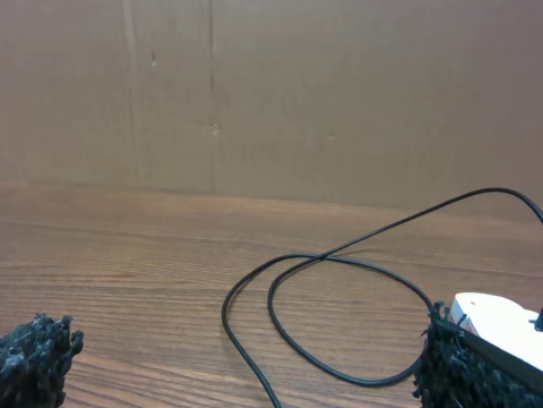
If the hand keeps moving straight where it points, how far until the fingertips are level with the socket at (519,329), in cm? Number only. 14.5
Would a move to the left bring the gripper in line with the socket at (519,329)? No.
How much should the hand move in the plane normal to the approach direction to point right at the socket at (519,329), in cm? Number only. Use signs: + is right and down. 20.8, 13.5
